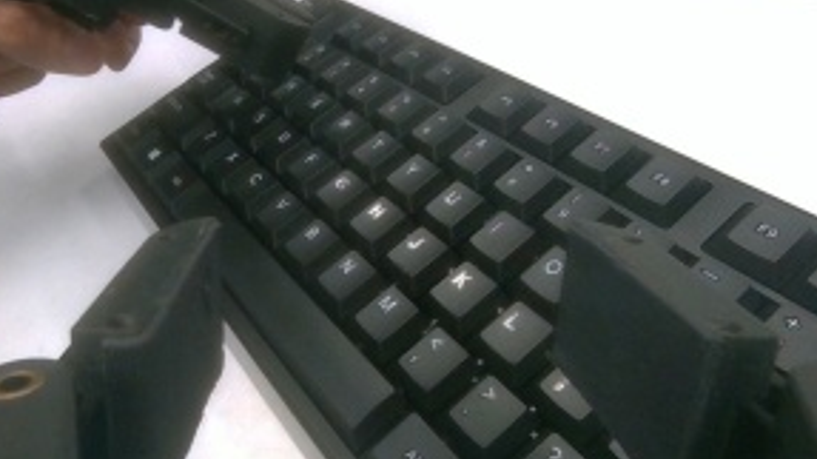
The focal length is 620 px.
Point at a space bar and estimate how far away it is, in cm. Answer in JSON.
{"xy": [354, 397], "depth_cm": 15.5}
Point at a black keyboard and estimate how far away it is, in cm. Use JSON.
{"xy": [397, 172], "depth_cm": 19.9}
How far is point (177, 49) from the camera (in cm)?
33.9
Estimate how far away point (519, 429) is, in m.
0.138
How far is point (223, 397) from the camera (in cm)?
18.9
